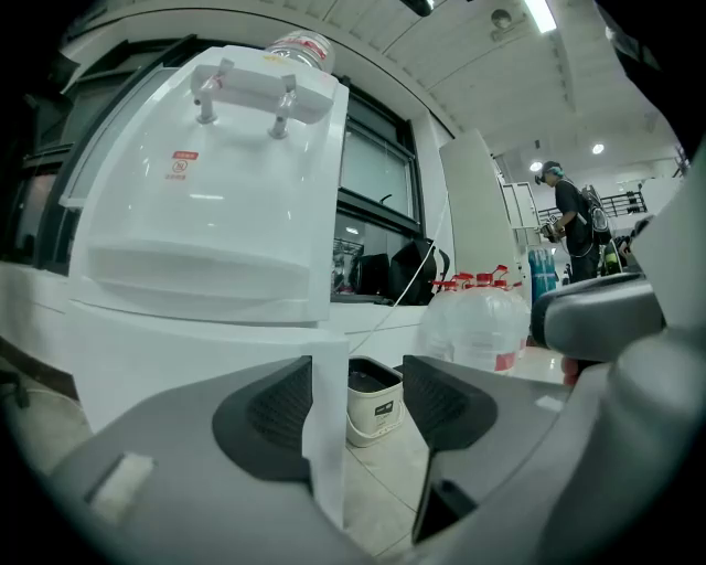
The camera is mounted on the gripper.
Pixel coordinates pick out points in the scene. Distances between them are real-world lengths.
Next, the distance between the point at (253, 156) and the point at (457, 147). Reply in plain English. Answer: Straight line: 1693 mm.
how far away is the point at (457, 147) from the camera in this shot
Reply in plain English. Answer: Estimated at 1084 mm.
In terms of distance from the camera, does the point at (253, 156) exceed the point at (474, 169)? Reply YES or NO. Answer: NO
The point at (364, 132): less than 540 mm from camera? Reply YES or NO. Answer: NO
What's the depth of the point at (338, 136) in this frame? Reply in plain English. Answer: It's roughly 197 mm from the lens.
